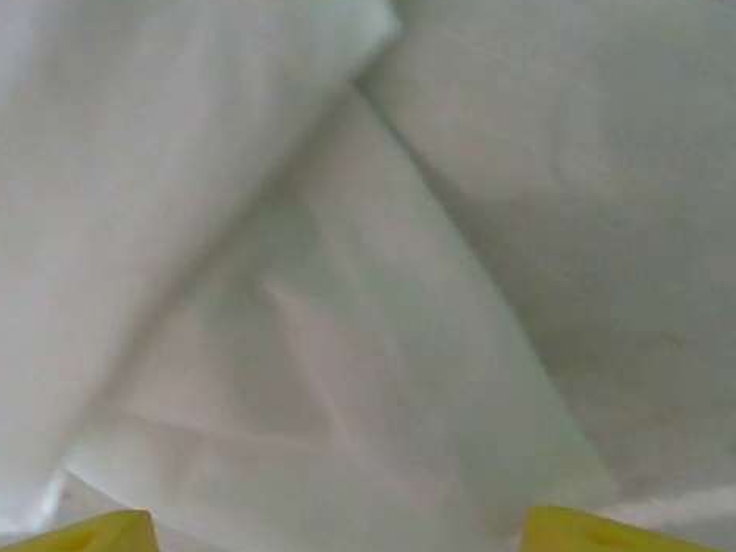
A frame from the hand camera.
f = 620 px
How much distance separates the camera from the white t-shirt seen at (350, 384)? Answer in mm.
Close to 128 mm.
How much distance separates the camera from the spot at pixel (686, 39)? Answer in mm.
Close to 96 mm.
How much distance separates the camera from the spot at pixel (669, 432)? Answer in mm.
Close to 111 mm.
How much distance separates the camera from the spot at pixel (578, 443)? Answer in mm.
Close to 117 mm.
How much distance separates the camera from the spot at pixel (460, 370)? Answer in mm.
Close to 121 mm.
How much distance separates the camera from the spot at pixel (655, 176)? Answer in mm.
Close to 102 mm.
